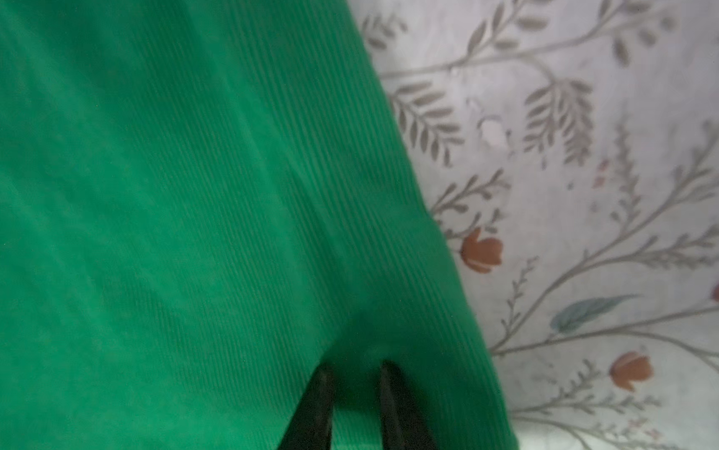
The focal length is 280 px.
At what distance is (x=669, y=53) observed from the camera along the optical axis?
6.8 cm

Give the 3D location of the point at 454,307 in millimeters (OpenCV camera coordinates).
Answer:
(29, 23, 85)

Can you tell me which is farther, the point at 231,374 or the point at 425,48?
the point at 231,374

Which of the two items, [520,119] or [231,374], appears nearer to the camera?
[520,119]

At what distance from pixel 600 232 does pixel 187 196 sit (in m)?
0.120

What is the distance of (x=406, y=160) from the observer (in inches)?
3.19

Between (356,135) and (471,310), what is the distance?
0.201 ft

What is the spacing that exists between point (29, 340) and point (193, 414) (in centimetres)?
6.6

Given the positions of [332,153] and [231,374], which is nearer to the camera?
[332,153]

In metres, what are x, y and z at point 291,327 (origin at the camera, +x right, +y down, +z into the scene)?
(-0.023, 0.032, 0.094)

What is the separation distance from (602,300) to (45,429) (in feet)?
0.682

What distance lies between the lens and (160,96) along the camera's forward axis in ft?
0.261

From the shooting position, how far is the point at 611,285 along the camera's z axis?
8.1 centimetres

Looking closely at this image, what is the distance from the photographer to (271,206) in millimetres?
85

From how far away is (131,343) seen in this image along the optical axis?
0.099 metres

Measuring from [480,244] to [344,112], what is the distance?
0.176 feet

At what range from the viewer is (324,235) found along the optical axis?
84mm

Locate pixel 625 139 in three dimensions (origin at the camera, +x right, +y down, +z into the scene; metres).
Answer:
(0.070, -0.021, 0.073)

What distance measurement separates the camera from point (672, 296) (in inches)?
3.14

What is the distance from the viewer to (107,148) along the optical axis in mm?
83

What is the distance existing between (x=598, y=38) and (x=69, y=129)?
0.486 ft
